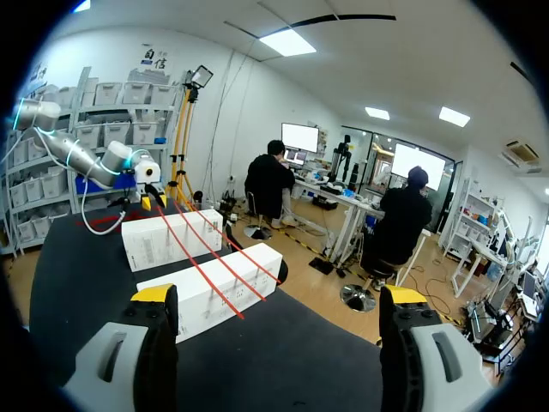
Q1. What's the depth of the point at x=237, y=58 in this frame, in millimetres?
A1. Approximately 2107 mm.

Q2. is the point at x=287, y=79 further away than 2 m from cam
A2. Yep.

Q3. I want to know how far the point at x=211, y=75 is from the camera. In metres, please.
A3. It's 1.449 m away.

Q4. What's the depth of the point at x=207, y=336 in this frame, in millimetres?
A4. Roughly 249 mm from the viewpoint.

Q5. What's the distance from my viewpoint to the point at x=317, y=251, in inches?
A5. Roughly 84.1 in from the viewpoint.

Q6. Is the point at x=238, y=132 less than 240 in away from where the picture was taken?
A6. Yep.

